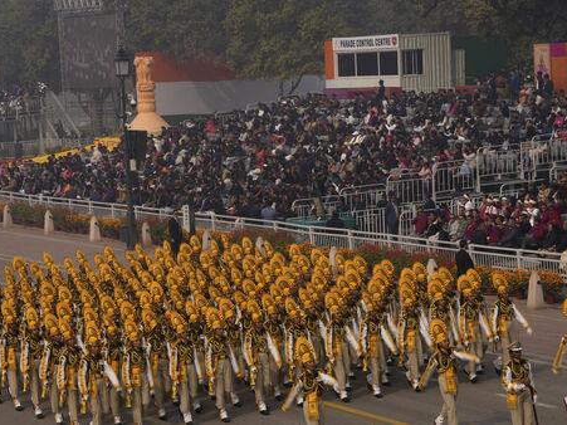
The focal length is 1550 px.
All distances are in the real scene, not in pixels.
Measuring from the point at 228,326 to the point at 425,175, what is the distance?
18.4 metres

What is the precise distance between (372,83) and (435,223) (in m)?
23.1

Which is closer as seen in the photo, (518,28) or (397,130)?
(397,130)

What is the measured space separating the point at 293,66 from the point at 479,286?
52.6 m

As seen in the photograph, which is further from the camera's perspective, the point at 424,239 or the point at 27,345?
the point at 424,239

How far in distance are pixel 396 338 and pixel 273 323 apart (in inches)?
87.8

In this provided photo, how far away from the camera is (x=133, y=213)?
43.7 meters

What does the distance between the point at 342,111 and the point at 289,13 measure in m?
26.0

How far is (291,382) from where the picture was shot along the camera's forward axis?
86.3 ft

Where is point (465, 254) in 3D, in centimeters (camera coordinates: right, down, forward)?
(362, 84, 3098)

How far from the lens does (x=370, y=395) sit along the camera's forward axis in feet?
84.6

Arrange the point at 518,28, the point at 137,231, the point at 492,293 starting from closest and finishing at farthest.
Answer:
the point at 492,293
the point at 137,231
the point at 518,28

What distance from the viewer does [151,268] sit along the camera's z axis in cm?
3009

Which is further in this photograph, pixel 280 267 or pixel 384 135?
pixel 384 135

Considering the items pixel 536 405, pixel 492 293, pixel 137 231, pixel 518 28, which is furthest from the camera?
pixel 518 28

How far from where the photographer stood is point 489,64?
2390 inches

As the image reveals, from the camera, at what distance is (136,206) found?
47695 mm

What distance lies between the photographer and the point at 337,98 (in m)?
59.7

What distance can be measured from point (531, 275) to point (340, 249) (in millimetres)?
6733

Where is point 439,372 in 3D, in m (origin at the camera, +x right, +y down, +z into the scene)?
(2.25, 2.31, 22.46)

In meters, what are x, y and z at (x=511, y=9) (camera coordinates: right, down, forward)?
(8.29, -7.40, 56.88)

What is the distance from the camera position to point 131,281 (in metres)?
28.9

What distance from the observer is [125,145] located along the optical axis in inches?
1702
